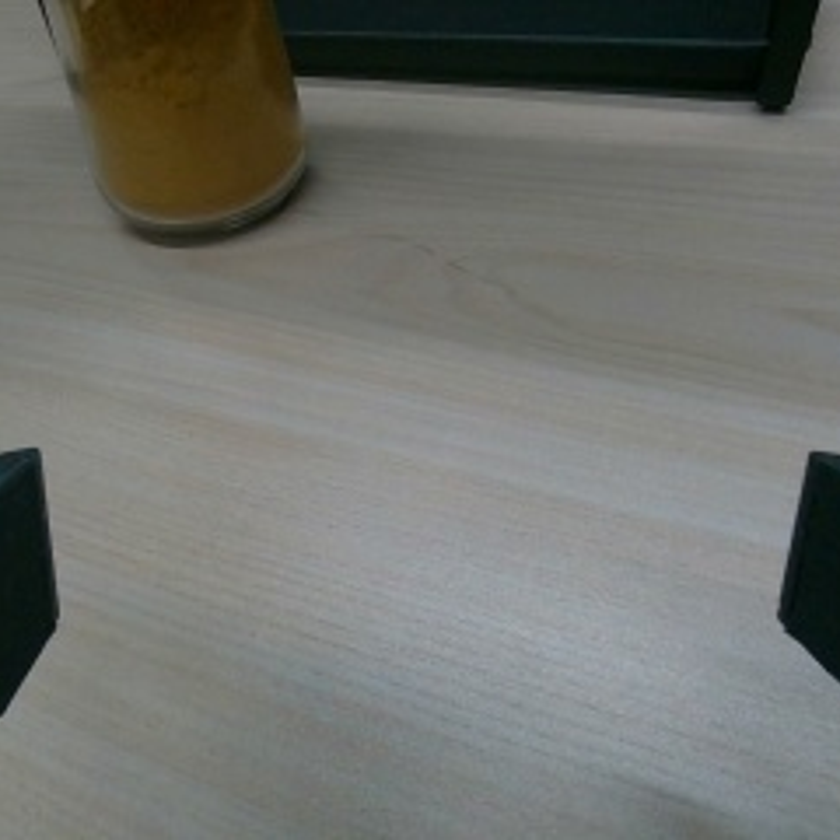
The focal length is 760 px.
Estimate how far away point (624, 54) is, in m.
0.324
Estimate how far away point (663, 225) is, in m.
0.274
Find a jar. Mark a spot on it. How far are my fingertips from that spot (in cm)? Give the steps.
Where the fingertips would meet: pixel (405, 479), depth ~ 11.2 cm
Jar: pixel (173, 61), depth ~ 25.5 cm
Forward = object depth - fingertip depth = 25.5 - 11.2 = 14.3 cm
Right of the fingertips ~ -6.7 cm
Down from the fingertips ~ -13.0 cm
Distance = sqrt(forward**2 + right**2 + down**2) = sqrt(14.3**2 + (-6.7)**2 + (-13.0)**2) = 20.5 cm
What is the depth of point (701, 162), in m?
0.297
